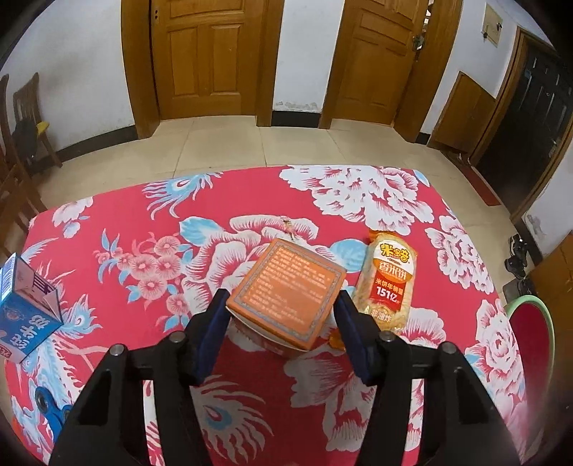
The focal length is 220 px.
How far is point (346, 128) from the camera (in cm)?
155.4
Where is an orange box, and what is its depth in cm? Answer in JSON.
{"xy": [287, 292], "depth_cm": 10.1}
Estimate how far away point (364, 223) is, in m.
0.195
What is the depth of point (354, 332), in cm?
8.3
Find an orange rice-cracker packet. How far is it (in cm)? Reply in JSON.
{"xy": [390, 280], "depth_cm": 13.7}
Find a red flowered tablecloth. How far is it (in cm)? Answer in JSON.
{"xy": [143, 222], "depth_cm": 16.9}
